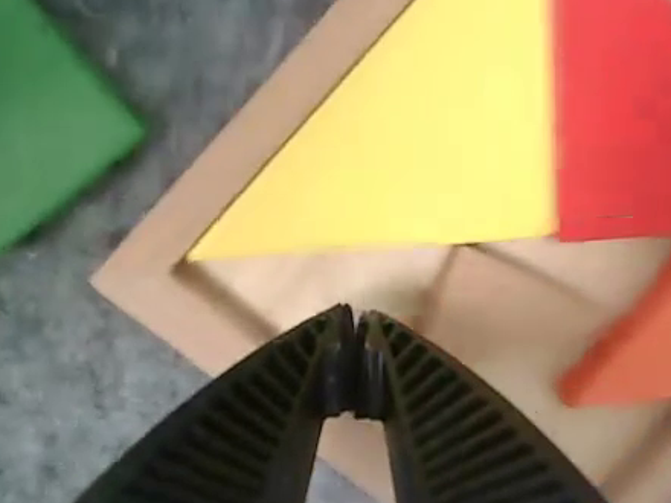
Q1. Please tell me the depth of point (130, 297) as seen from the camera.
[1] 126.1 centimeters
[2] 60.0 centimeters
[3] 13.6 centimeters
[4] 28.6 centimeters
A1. [3] 13.6 centimeters

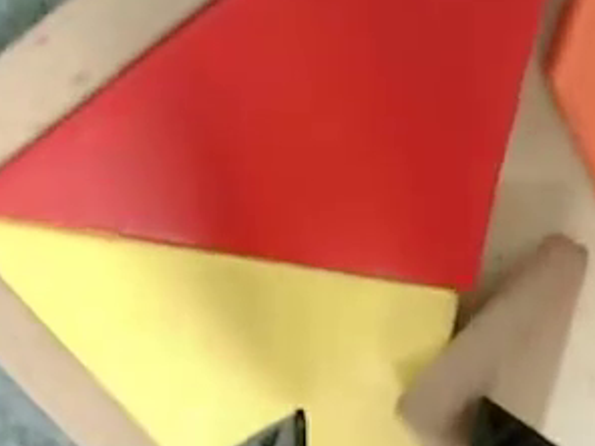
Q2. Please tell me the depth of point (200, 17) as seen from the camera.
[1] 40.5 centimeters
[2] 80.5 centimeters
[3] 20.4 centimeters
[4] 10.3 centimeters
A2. [4] 10.3 centimeters

